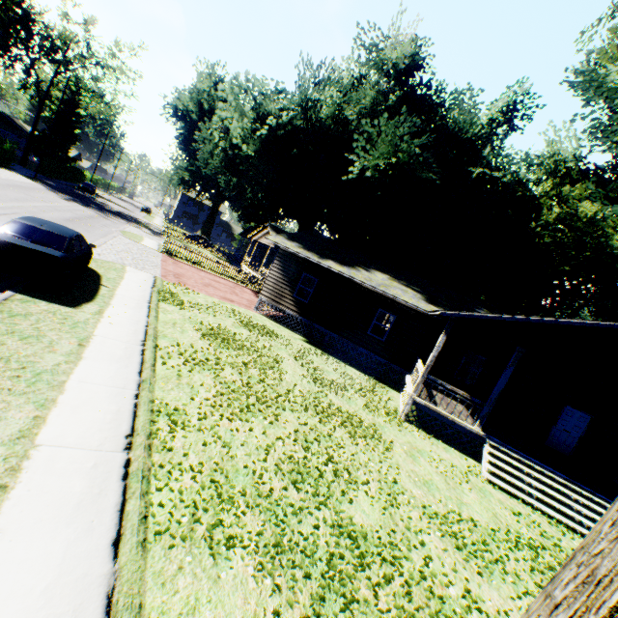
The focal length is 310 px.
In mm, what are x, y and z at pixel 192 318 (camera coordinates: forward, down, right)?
(12641, 375, -4760)

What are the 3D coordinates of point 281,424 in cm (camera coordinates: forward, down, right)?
(771, 288, -69)

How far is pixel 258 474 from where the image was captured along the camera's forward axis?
18.5 feet

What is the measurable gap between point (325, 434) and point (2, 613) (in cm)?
651

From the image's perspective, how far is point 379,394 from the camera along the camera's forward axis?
562 inches

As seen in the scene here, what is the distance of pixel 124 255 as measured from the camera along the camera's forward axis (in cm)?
1781

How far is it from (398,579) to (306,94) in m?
25.2

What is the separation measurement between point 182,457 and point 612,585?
17.7 feet

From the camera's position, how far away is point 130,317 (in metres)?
9.62

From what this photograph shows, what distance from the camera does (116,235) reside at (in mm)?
23656

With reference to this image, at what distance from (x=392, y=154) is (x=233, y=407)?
16.0 m

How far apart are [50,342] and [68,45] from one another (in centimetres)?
5618

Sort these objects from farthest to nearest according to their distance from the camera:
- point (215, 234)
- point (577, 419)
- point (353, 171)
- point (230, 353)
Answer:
point (215, 234), point (353, 171), point (577, 419), point (230, 353)

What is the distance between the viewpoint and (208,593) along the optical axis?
3453 mm

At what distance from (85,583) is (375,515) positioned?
4.78 m

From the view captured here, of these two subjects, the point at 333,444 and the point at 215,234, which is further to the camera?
the point at 215,234

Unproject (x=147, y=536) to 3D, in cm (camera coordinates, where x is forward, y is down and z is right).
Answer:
(373, 274, -195)

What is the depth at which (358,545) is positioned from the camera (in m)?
5.01

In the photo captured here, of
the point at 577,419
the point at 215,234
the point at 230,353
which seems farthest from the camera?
the point at 215,234

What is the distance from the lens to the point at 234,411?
7.28m

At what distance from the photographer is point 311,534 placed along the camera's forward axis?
4852 mm

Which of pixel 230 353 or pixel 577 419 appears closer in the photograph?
pixel 230 353
